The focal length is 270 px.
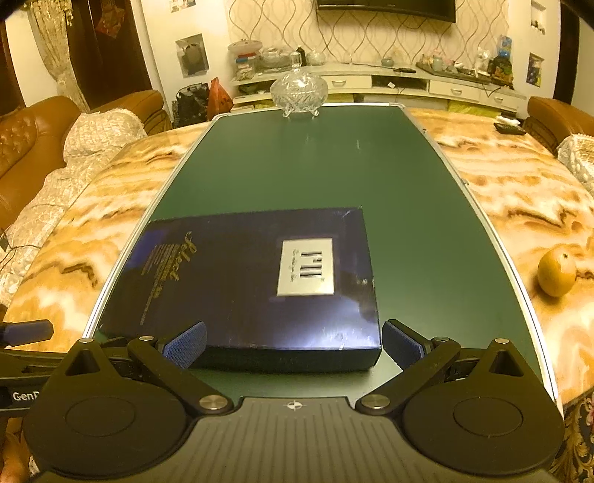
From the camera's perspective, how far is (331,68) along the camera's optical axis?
165.4 cm

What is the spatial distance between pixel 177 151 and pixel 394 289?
629mm

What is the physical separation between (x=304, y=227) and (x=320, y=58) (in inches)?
80.65

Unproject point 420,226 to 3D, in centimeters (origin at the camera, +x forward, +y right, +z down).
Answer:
(35.2, 17.2, -4.0)

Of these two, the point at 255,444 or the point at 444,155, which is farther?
the point at 444,155

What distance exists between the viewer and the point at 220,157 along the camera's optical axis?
21.67 inches

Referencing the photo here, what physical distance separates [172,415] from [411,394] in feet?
0.183

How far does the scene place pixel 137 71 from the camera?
1.737 m

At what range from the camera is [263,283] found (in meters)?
0.242

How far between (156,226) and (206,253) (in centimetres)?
10.0

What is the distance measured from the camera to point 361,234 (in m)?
0.270

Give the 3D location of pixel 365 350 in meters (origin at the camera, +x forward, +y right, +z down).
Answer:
(0.195, 0.053, 0.072)

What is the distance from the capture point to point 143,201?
1.643 feet

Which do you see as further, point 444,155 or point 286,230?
point 444,155

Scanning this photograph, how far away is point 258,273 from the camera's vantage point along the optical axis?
251 mm

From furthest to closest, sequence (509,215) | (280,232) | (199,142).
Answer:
(199,142)
(509,215)
(280,232)

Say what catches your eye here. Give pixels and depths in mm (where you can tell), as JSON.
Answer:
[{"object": "brown leather sofa", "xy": [33, 145]}, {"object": "round orange fruit", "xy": [557, 272]}, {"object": "lid", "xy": [299, 80], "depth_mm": 589}]

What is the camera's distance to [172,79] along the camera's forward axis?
1.802 m
